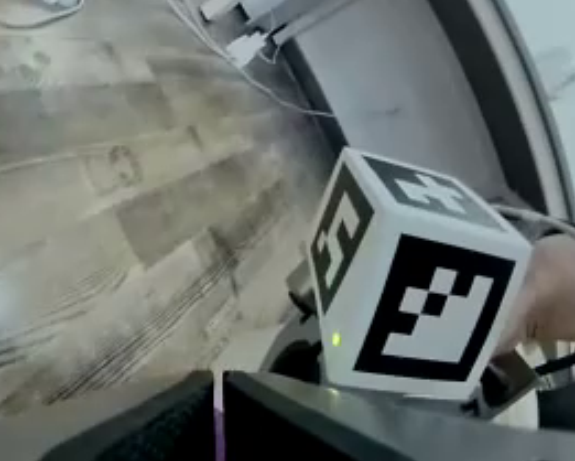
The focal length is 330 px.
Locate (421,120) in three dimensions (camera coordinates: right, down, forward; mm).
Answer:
(654, -514, 1546)

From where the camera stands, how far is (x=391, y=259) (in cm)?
10.8

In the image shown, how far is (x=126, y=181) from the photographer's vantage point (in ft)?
1.493

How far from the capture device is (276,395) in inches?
3.61

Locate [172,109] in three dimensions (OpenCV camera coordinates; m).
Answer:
(-0.225, -0.246, 0.617)

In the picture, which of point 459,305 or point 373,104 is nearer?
point 459,305

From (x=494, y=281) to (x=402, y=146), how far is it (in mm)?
1642

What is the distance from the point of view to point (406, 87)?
1.509 meters

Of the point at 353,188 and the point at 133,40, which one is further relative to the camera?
the point at 133,40

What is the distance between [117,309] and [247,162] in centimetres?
53.9

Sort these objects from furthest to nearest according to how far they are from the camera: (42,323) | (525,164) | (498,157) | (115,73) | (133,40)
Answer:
(498,157) → (525,164) → (133,40) → (115,73) → (42,323)

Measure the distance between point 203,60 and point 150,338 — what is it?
2.370ft

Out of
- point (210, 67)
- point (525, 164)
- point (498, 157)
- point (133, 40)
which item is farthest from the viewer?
point (498, 157)

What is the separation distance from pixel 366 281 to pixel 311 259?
6.4 centimetres

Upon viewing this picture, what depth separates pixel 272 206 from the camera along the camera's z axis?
0.864 meters

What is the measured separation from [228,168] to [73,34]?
0.416m

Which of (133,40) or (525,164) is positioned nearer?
(133,40)

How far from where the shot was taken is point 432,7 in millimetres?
1275

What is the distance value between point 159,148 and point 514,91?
873mm

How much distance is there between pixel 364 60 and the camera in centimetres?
151.4

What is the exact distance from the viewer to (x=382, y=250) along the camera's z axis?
107mm

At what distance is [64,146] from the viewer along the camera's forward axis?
0.370 metres

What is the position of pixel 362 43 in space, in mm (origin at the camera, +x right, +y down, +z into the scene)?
(385, -884, 1483)
